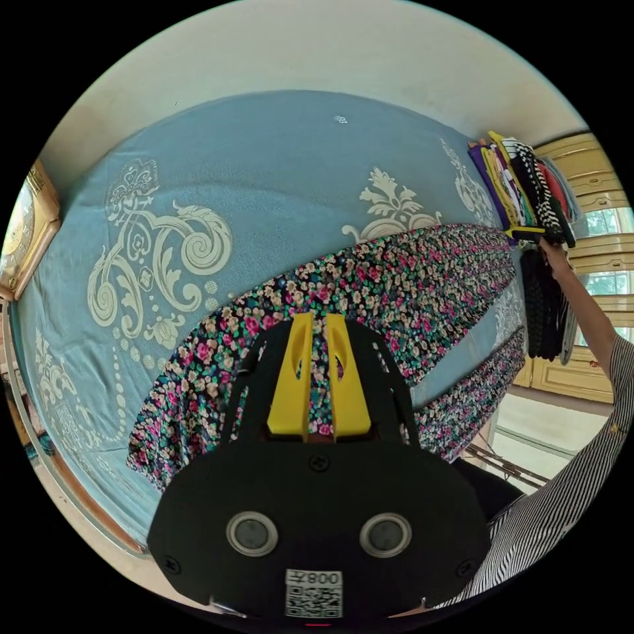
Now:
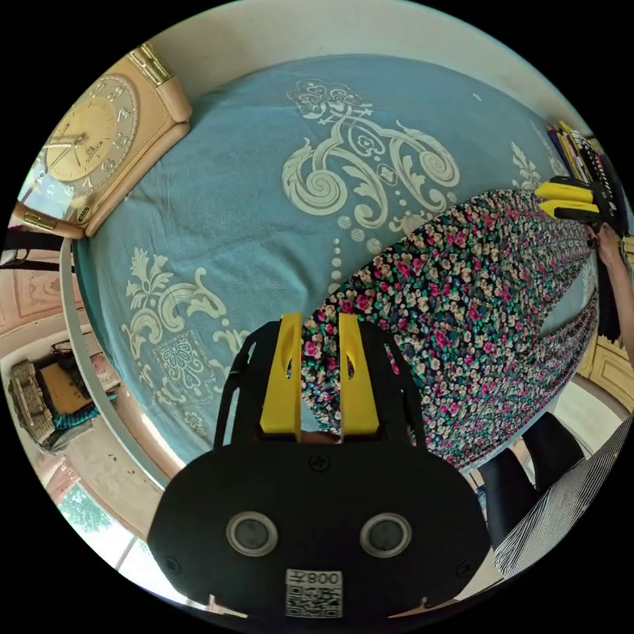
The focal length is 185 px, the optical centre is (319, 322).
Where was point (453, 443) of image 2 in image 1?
hidden
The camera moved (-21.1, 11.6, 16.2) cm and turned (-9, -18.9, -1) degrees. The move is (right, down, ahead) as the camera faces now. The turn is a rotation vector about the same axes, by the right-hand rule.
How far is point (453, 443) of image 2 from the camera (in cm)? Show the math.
Match in image 1: hidden, so can't triangulate
Estimated depth ≈ 22.2 cm
